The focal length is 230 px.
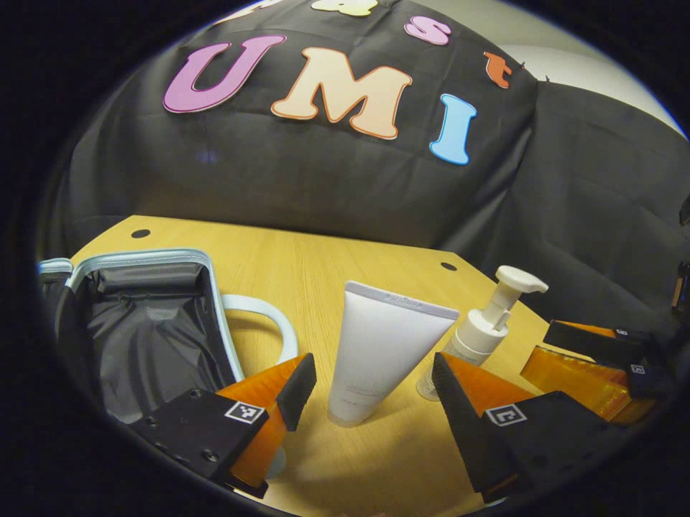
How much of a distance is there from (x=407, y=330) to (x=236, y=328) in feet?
0.802

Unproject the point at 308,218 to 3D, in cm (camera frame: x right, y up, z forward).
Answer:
(-10.2, 12.4, 61.9)

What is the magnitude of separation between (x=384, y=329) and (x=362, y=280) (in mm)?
361

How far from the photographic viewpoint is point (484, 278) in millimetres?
629

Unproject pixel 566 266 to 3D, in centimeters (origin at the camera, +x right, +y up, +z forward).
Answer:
(72.2, -2.5, 49.7)

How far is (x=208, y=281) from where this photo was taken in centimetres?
25.6

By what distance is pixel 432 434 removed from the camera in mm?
147

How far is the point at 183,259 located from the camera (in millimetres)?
252

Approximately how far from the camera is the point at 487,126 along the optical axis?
556 mm

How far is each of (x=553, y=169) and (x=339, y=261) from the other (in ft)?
2.702

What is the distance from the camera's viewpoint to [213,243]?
46.1 cm

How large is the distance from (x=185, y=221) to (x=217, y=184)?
0.524ft

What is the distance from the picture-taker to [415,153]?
0.576 metres

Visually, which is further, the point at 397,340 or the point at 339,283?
the point at 339,283

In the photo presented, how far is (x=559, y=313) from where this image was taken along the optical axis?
1.655 feet

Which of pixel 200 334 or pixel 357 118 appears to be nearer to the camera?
pixel 200 334
